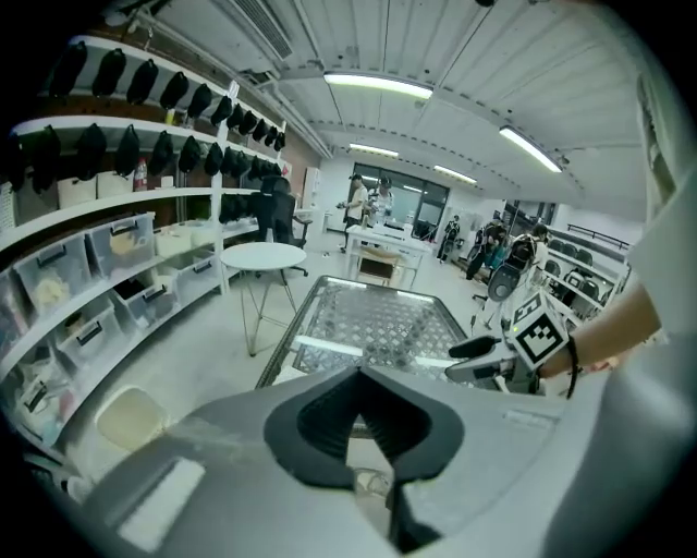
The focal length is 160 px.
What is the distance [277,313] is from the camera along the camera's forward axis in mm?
1394

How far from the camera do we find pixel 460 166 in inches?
126.73

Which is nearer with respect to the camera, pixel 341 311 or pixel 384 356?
pixel 384 356

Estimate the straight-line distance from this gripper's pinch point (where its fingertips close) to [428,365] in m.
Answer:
0.420

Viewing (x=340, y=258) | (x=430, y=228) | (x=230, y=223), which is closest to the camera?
(x=230, y=223)

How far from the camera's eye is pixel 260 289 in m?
1.686

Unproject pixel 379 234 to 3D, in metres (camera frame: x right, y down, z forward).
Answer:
(0.245, -0.484, 1.536)

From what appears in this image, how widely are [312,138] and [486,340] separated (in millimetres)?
4608

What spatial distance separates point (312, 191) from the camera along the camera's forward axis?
3.960m

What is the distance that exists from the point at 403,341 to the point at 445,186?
589.5 centimetres

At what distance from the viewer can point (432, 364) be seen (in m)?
0.431

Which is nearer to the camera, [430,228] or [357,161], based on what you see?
[357,161]

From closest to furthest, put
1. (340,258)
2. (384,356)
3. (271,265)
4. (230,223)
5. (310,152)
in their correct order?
(384,356)
(271,265)
(230,223)
(340,258)
(310,152)

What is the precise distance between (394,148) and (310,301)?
4838mm

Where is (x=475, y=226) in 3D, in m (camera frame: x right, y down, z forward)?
(4.004, -1.951, 4.543)

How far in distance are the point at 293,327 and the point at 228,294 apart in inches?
59.20

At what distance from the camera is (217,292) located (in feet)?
4.717

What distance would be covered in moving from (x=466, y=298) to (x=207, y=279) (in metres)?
3.582

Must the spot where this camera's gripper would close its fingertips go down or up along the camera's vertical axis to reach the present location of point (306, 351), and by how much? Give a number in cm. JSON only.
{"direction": "down", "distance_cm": 12.1}

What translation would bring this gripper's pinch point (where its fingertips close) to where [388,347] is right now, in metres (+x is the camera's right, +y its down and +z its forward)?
(0.094, 0.134, 0.362)

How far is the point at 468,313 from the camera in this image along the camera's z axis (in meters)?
2.122

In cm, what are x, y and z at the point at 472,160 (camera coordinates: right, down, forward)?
(269.8, -285.2, 273.9)

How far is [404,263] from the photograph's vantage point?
5.138 feet

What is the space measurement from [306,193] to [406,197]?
3.124m

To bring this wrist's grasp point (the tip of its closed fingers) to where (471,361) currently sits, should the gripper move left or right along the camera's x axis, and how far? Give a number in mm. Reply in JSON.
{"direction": "right", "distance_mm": 178}

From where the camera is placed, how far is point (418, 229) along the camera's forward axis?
16.830 feet

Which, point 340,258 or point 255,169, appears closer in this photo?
point 255,169
